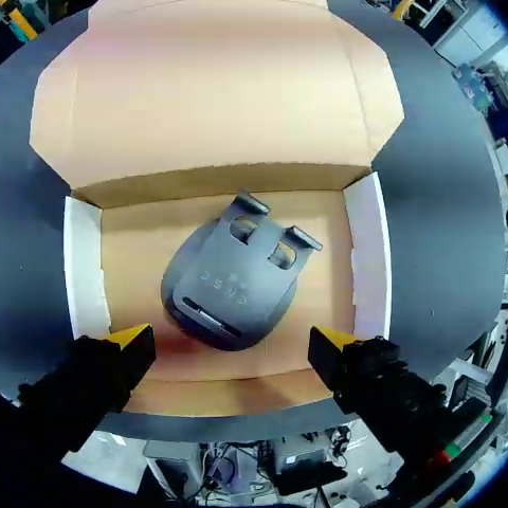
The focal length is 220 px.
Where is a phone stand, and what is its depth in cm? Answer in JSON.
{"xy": [233, 284], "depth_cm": 12.9}
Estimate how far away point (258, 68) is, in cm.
8.7
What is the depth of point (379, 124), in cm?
9.5
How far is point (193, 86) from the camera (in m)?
0.09
